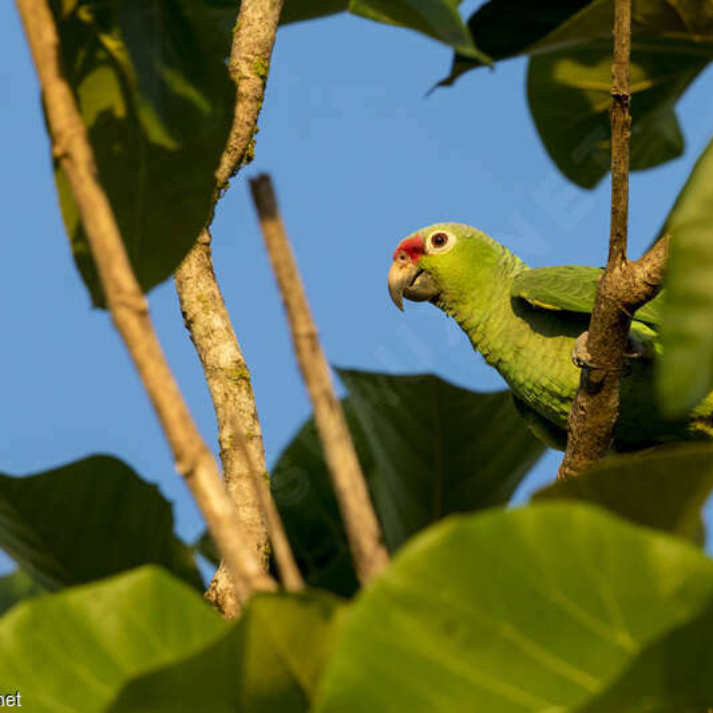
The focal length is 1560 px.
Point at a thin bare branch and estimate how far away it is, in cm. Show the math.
Position in the image: (323, 391)
Edges: (258, 178), (375, 571)
Size in pixels = sqrt((375 - 258)^2 + (571 - 178)^2) = 410 px
True size ≈ 23.4 cm
Depth = focal length * true size / size in pixels = 1560 * 23.4 / 410 = 89.0 cm
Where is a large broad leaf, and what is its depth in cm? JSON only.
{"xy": [511, 612], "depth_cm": 88.4}
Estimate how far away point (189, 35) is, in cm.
106.5
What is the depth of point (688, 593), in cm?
88.9
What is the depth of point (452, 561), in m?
0.875
